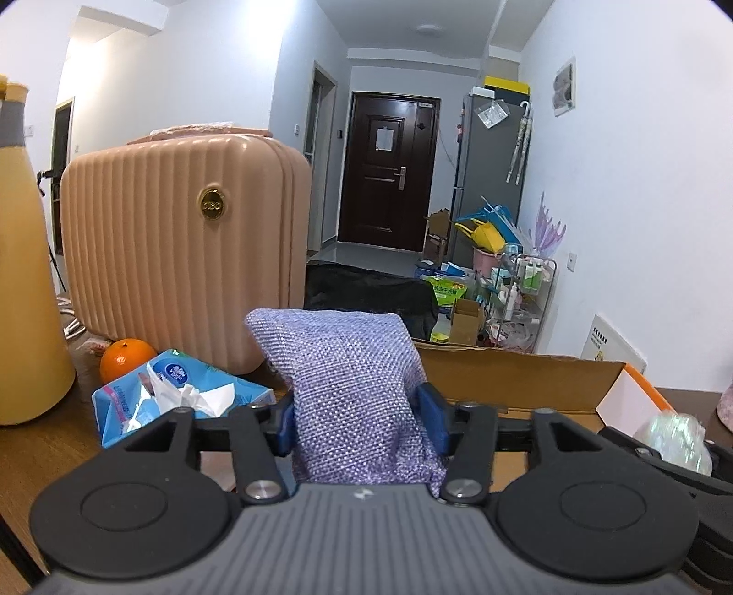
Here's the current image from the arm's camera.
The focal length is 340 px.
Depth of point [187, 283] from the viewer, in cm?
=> Roughly 28.6 centimetres from the viewpoint.
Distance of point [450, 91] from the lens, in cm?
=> It's roughly 371.0 centimetres from the lens.
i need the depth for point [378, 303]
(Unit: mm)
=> Close to 1107 millimetres.
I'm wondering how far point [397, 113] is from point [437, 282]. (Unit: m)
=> Best guess: 2.789 metres.
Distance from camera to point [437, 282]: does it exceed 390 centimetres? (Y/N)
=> N
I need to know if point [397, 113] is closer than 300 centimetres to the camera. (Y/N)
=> N
